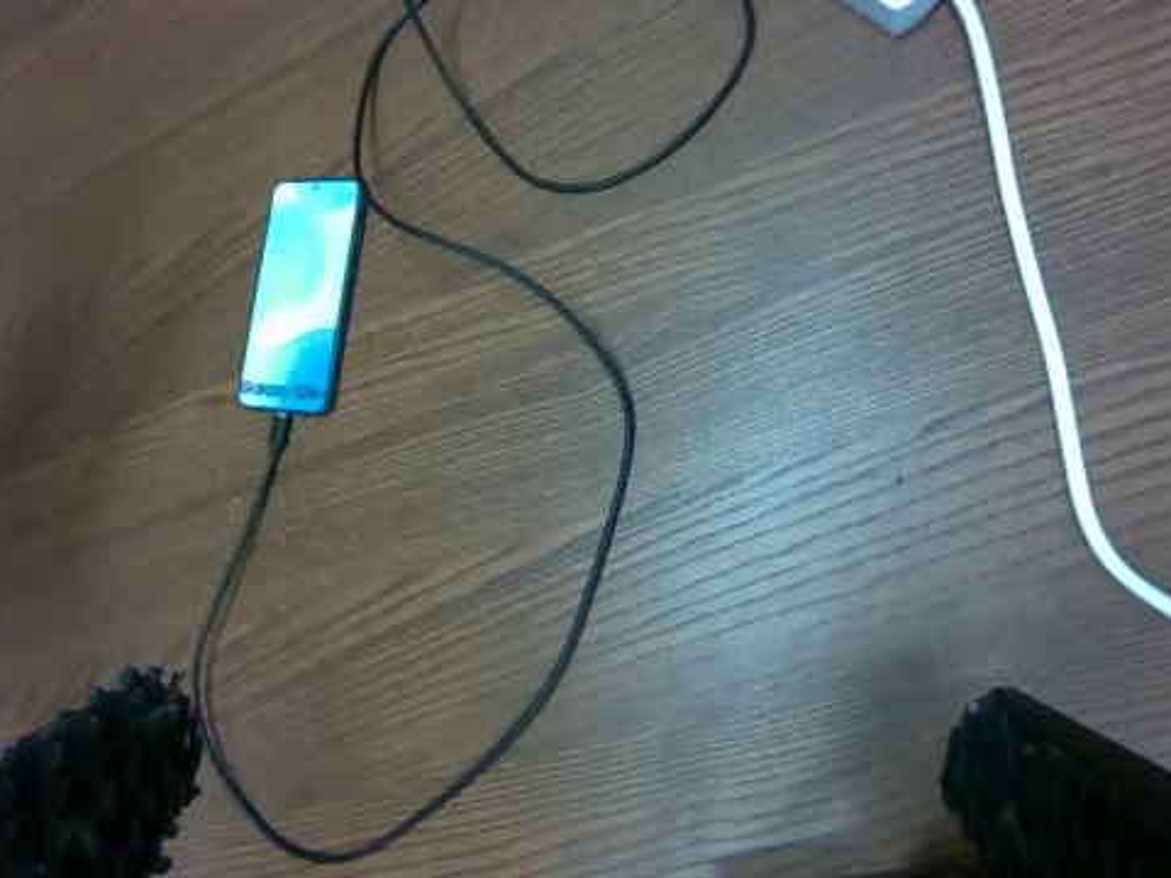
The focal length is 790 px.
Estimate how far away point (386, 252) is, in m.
0.512
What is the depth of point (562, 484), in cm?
45.2
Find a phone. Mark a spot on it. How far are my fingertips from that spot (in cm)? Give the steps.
Where the fingertips would meet: at (588, 726), depth ~ 9.5 cm
Phone: at (318, 206), depth ~ 52.6 cm
Forward = object depth - fingertip depth = 52.6 - 9.5 = 43.1 cm
Right of the fingertips ~ -18.1 cm
Down from the fingertips ~ -18.8 cm
Straight-line distance = sqrt(forward**2 + right**2 + down**2) = sqrt(43.1**2 + (-18.1)**2 + (-18.8)**2) = 50.4 cm
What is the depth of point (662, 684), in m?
0.419
